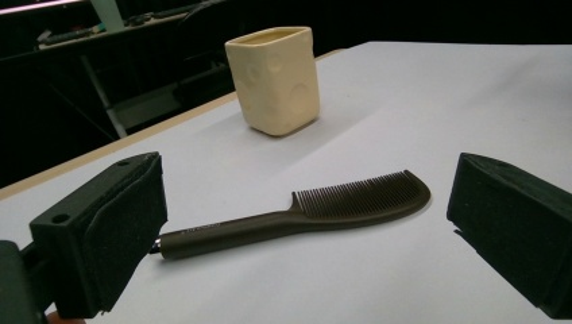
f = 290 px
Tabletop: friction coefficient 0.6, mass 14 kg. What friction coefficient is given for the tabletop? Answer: 0.6
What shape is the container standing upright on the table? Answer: Boxy with rounded corners
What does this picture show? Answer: A dark comb lies on a white table between two black gripper fingers, with a cream cup standing behind it.
How far away does the spot at (91, 188) sit from the point where this was shot (millimeters)? Roughly is fine. Spell it out. Answer: Seventy-one millimetres
Depth of the cup at (274, 78) from the viewer (millimeters)? Roughly is fine. Spell it out. Answer: Three hundred nine millimetres
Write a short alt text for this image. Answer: A gripper's view of a dark comb and a cream cup on a white tabletop.
Camera-to-spot at (312, 83) range (millimeters)? Roughly is fine. Spell it out. Answer: Three hundred forty-two millimetres
Give the depth of the comb at (297, 212) relative to the camera. Report lengths in millimeters. Roughly is fine. Spell it out. Answer: Two hundred twenty-four millimetres
